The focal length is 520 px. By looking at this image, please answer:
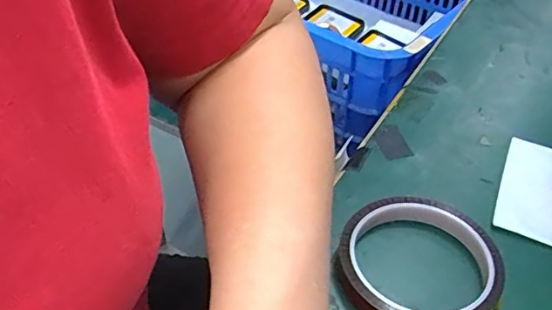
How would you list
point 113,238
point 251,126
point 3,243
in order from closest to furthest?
point 3,243
point 113,238
point 251,126

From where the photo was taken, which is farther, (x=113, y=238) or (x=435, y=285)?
(x=435, y=285)

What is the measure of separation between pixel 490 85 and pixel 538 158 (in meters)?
0.096

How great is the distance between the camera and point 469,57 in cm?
49.0

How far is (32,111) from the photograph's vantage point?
0.570 feet

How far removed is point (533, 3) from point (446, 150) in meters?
0.267

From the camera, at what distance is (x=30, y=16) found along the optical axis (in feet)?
0.558

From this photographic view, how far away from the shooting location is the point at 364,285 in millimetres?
278

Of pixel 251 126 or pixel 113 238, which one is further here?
pixel 251 126

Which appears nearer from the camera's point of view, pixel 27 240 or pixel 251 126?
pixel 27 240

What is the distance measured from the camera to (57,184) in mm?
183

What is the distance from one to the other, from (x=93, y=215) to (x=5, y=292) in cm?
3.9

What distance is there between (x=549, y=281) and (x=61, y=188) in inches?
10.69

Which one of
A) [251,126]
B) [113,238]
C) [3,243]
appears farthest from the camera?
[251,126]

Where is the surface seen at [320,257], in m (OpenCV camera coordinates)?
(0.021, 0.047, 0.236)

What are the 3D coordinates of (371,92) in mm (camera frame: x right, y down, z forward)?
(108, -69, 591)

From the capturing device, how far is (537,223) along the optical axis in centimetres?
32.6

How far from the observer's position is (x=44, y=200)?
0.180m

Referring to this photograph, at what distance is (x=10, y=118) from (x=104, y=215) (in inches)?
2.02

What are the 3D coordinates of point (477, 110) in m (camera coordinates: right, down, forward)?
(0.163, -0.036, 0.417)

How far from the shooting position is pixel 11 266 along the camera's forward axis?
174mm

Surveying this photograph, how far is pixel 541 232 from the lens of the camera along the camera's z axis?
0.321m

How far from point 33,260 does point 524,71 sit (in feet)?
1.425
